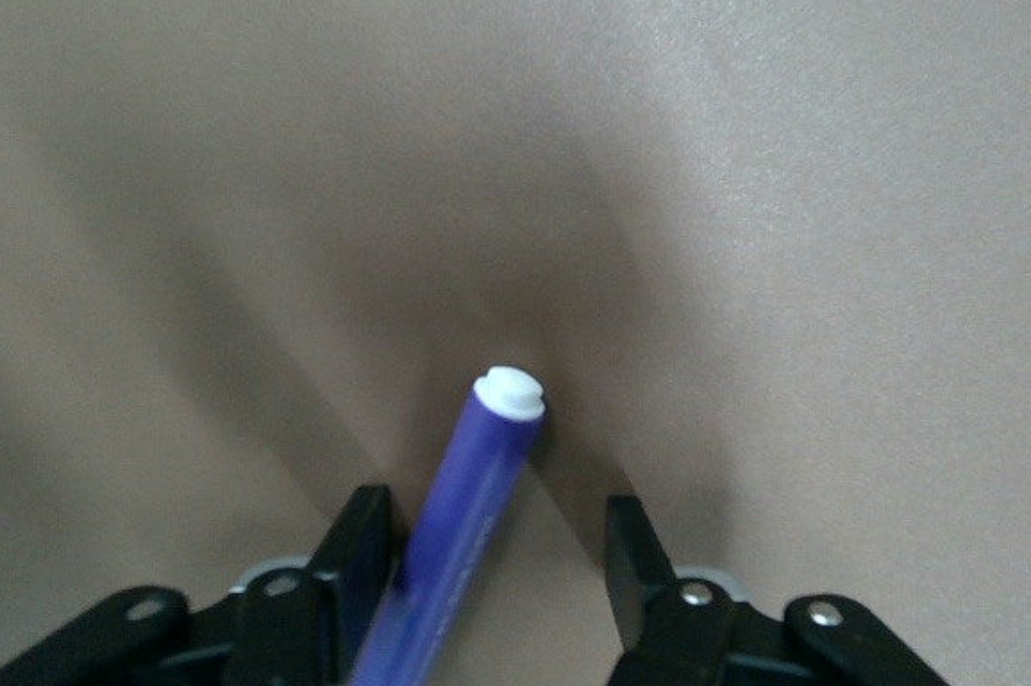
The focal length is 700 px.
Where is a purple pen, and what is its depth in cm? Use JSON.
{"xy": [501, 418], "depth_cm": 13.2}
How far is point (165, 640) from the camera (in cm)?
10.2
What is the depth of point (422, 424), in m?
0.146
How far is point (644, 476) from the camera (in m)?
0.145
